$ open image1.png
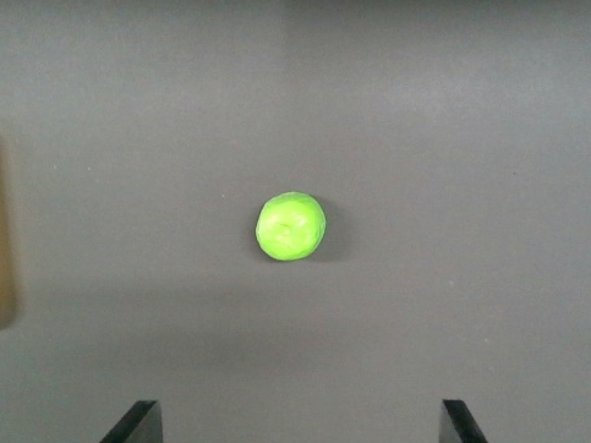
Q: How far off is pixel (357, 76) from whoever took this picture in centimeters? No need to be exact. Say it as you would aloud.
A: Fifty-three centimetres
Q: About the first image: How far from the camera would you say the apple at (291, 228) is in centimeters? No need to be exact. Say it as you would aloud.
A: Forty-nine centimetres
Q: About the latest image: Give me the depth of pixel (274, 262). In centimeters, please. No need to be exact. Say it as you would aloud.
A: Fifty-seven centimetres
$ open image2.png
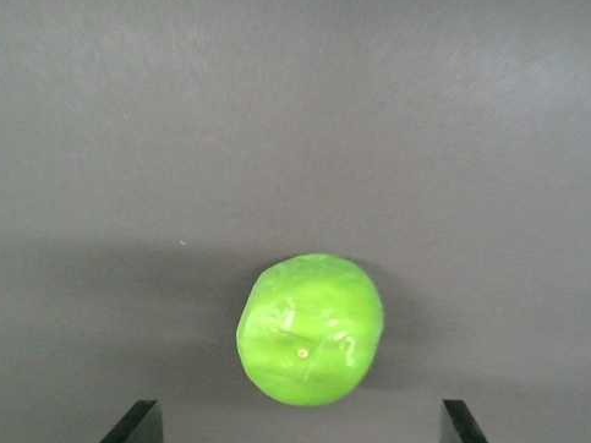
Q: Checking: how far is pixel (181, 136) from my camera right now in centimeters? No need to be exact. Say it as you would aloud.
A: Twenty-seven centimetres
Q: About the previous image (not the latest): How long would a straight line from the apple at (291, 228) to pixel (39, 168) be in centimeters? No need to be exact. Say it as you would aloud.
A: Thirty-two centimetres
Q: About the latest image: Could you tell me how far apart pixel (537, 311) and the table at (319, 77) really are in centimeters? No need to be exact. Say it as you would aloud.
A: Eighteen centimetres
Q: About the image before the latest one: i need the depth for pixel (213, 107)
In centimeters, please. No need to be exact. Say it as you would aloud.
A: Fifty-five centimetres
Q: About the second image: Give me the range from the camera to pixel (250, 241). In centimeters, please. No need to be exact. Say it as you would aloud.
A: Twenty-eight centimetres
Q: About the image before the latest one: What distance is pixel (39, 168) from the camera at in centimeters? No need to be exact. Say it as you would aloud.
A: Fifty-eight centimetres
